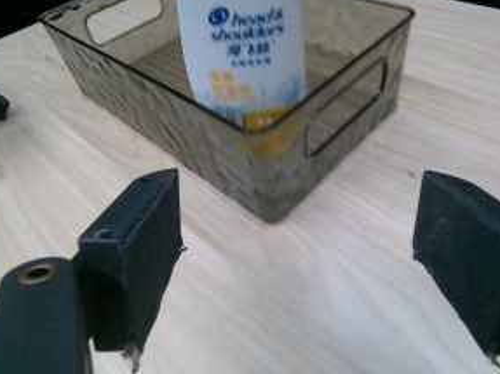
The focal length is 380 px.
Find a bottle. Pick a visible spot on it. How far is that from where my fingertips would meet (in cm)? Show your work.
Where the fingertips would meet: pixel (290, 194), depth ≈ 11.2 cm
Bottle: pixel (246, 35), depth ≈ 16.5 cm
Forward = object depth − fingertip depth = 16.5 − 11.2 = 5.3 cm
Right of the fingertips ≈ -1.5 cm
Down from the fingertips ≈ -6.6 cm
Distance = √(forward² + right² + down²) = √(5.3² + (-1.5)² + (-6.6)²) = 8.6 cm
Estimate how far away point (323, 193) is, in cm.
24.6
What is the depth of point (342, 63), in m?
0.326
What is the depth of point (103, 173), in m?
0.286
